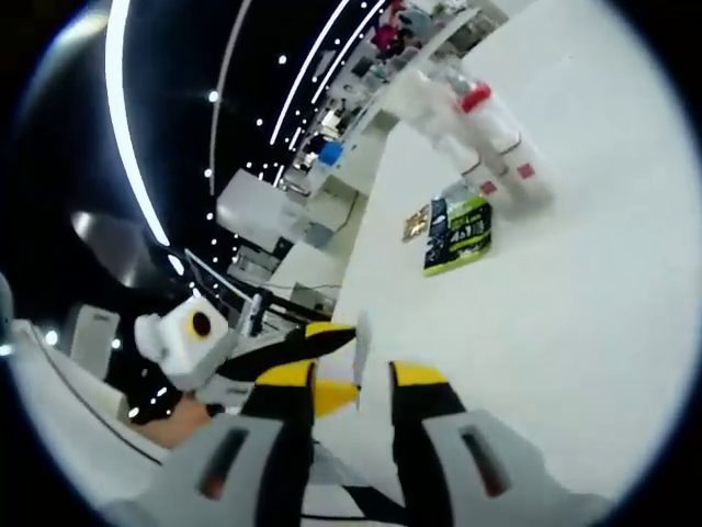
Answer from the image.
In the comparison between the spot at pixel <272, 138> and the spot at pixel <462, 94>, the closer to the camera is the spot at pixel <462, 94>.
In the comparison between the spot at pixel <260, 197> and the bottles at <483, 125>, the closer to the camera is the bottles at <483, 125>.
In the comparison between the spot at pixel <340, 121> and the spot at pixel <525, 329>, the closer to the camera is the spot at pixel <525, 329>.
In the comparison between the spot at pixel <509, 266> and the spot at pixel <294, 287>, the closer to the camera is the spot at pixel <509, 266>.
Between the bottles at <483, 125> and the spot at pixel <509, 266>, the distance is six inches.
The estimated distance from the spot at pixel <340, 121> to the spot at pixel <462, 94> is two hundred twenty-five inches.
